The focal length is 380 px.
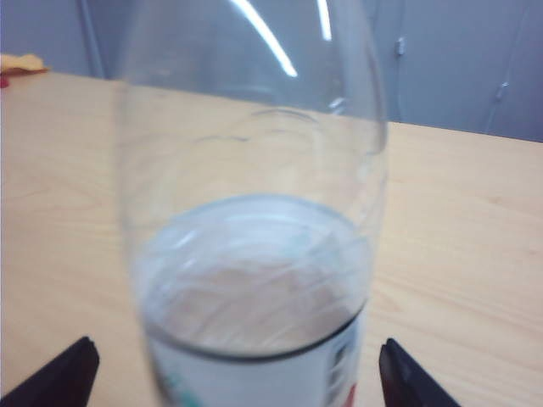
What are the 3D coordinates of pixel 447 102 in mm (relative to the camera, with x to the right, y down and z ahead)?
(708, -415, 1605)

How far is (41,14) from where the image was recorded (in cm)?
210.9

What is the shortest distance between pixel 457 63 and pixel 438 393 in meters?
1.702

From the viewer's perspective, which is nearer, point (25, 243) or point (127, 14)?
point (25, 243)

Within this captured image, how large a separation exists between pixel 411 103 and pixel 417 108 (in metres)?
0.034

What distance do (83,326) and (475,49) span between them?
1.655 m

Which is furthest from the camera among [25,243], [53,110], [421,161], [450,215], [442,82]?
[442,82]

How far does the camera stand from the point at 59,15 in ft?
7.171

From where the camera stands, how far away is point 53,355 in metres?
0.228

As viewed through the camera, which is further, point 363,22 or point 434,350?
point 363,22

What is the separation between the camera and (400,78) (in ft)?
5.412

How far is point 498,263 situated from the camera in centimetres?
29.9

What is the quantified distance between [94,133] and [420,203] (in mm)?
438

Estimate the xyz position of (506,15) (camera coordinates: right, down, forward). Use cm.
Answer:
(83.0, -67.2, 138.8)

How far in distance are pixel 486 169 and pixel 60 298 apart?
43.6 centimetres

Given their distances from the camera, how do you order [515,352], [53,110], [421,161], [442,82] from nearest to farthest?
[515,352]
[421,161]
[53,110]
[442,82]

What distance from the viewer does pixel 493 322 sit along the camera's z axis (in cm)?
24.8

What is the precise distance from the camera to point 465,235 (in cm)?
33.0

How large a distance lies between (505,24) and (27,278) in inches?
65.50

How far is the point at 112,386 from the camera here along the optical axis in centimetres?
21.1

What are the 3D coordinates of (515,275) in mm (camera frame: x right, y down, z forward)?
(176, 54, 286)

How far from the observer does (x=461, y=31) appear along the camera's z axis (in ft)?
4.841

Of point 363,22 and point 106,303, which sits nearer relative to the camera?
point 106,303
